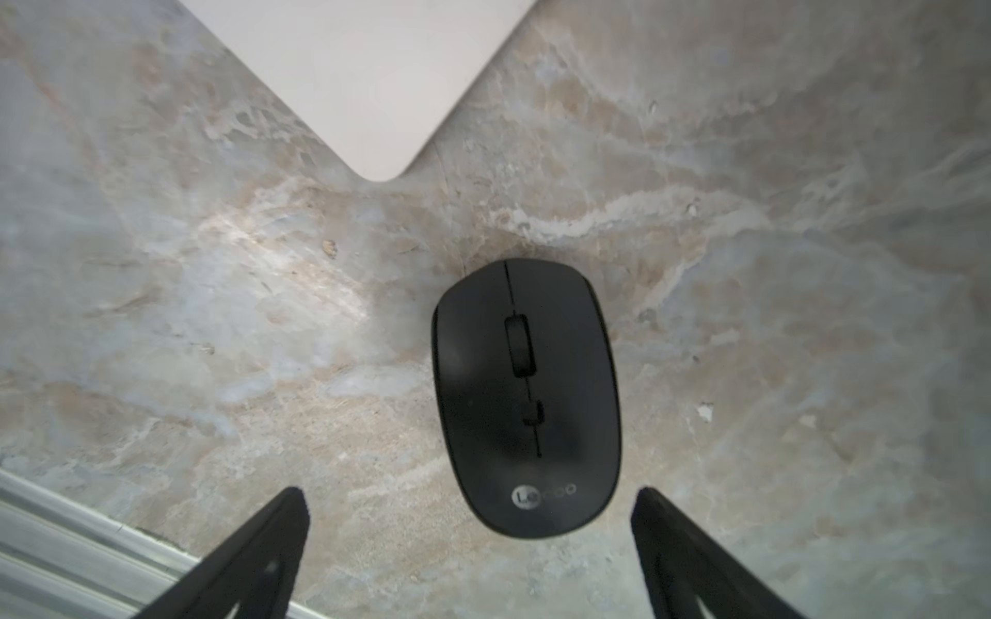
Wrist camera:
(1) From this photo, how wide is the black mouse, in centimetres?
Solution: 5.7 cm
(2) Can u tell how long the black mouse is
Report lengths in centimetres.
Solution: 8.6 cm
